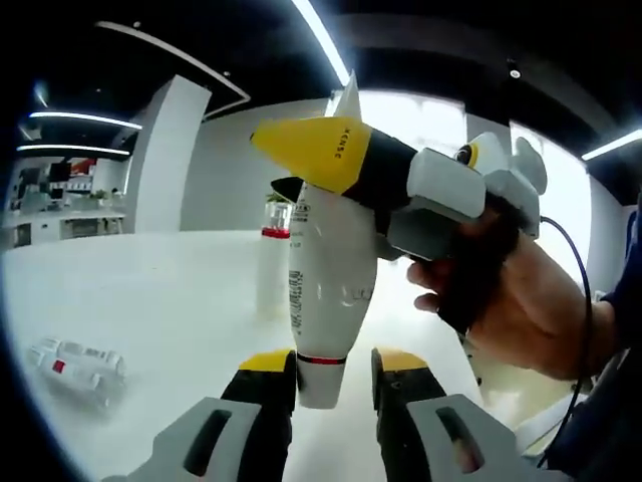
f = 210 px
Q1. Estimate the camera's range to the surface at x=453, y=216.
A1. The estimated depth of the surface at x=453, y=216 from the camera is 0.068 m.

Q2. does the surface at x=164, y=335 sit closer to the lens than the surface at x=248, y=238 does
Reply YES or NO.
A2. YES

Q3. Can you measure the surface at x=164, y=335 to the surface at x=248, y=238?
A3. distance from the surface at x=164, y=335 to the surface at x=248, y=238 is roughly 0.903 m

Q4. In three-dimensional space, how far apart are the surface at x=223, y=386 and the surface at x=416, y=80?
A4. Straight-line distance, the surface at x=223, y=386 to the surface at x=416, y=80: 3.020 m.

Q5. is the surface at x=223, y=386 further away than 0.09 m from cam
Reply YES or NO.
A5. YES

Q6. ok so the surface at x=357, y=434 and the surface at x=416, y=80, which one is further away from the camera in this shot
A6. Of the surface at x=357, y=434 and the surface at x=416, y=80, the one farther from the camera is the surface at x=416, y=80.

